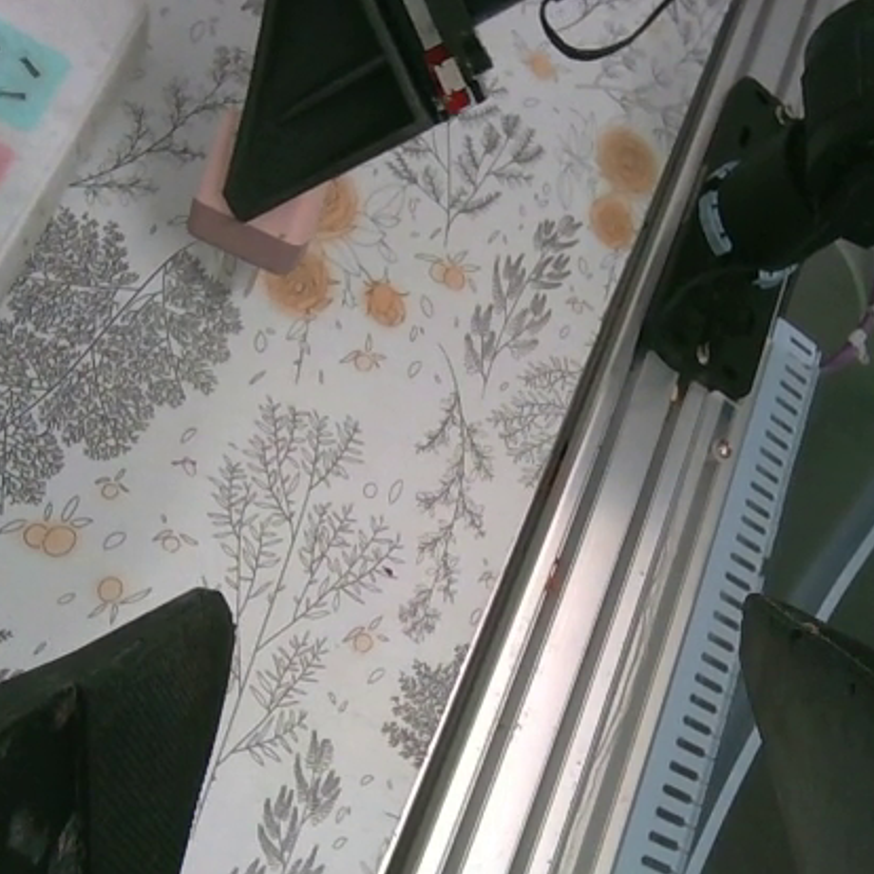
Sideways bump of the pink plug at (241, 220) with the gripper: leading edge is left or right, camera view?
left

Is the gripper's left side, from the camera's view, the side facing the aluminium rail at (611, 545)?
no

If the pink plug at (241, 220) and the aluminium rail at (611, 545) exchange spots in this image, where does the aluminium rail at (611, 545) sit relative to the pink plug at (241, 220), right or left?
left

